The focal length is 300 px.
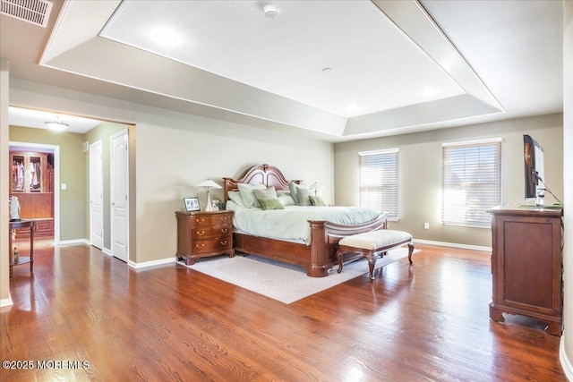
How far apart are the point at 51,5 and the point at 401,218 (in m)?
6.50

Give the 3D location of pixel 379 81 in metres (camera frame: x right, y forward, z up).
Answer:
(1.34, 4.33, 1.58)

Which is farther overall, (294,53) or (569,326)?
(294,53)

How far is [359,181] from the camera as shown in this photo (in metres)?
7.46

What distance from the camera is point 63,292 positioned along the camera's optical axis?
3285mm

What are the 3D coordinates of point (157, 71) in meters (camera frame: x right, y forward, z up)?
(-1.57, 3.62, 1.45)

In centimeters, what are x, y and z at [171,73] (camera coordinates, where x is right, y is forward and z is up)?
(-144, 373, 146)

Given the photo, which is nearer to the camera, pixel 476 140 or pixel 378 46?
pixel 378 46

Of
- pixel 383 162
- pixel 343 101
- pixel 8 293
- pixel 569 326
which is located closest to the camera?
pixel 569 326

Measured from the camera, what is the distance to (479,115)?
5.02 m

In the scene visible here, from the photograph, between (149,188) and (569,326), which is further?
(149,188)

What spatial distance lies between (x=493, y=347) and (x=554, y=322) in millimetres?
620

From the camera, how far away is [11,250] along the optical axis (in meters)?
4.05

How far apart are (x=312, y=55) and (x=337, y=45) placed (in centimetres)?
34

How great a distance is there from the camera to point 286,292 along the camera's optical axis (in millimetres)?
3266

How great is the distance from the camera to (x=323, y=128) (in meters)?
6.27

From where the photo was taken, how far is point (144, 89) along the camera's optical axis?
3750 millimetres

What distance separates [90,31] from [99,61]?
52 cm

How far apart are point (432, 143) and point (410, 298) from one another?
13.5 feet

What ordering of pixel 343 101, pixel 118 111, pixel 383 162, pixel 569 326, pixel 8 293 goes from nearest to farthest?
pixel 569 326 → pixel 8 293 → pixel 118 111 → pixel 343 101 → pixel 383 162

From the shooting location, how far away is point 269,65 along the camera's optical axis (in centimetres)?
375

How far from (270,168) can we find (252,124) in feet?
3.17

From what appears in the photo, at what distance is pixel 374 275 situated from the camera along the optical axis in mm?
3922
